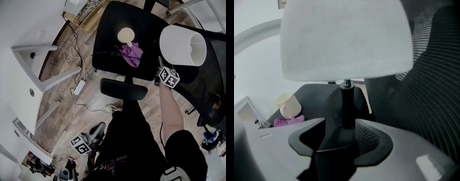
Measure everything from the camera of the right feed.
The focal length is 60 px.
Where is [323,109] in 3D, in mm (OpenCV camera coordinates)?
(-99, 82, 257)

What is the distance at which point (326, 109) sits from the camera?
25.6cm

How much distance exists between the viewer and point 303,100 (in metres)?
0.31

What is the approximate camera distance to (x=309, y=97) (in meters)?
0.32

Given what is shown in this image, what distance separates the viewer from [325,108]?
0.844 ft

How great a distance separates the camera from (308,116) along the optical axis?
0.24m

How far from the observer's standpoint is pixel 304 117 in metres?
0.22

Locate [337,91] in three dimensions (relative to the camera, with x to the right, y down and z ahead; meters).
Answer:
(-0.049, 0.006, 0.322)

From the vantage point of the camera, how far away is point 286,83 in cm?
65.2

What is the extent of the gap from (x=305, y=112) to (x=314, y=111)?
5.1 centimetres

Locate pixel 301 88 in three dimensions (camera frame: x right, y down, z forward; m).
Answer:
(-0.327, -0.012, 0.395)

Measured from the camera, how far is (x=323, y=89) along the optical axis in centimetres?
34.7

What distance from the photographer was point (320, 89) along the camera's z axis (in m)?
0.36

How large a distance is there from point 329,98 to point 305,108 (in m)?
0.13
